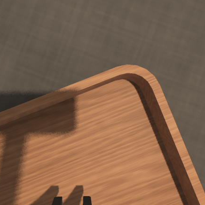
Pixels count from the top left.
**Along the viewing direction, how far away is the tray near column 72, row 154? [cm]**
17.2 centimeters.

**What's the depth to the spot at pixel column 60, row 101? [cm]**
17.2 centimeters.

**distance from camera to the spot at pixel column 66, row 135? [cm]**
17.3 centimeters.

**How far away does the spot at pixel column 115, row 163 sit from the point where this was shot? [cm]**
17.4 centimeters.

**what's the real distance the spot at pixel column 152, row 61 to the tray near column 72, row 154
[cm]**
10.2 centimeters.

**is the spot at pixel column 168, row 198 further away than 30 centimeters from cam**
No.

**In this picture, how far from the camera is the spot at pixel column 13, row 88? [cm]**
17.5 centimeters.

